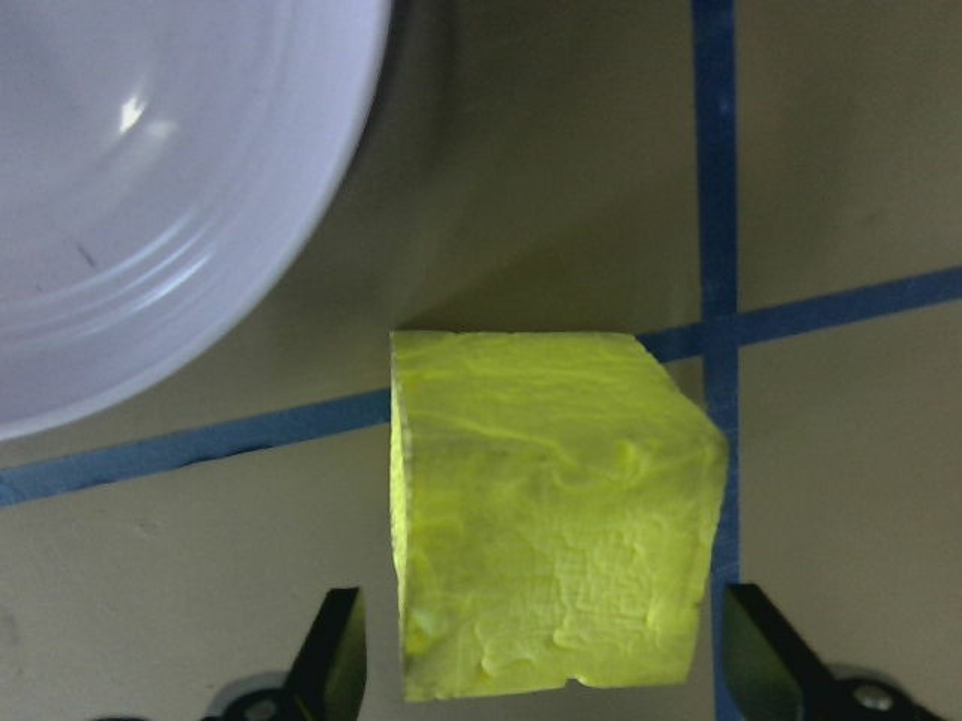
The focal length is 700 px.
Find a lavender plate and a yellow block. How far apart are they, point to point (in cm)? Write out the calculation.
Lavender plate: at (167, 197), depth: about 14.6 cm
Yellow block: at (549, 518), depth: about 12.8 cm
Offset across the image: about 10.1 cm
Depth offset = 14.6 - 12.8 = 1.8 cm
Total distance = sqrt(offset across the image^2 + depth offset^2) = sqrt(10.1^2 + 1.8^2) = 10.3 cm
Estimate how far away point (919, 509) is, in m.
0.22
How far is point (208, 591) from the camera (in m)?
0.19
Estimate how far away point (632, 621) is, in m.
0.14
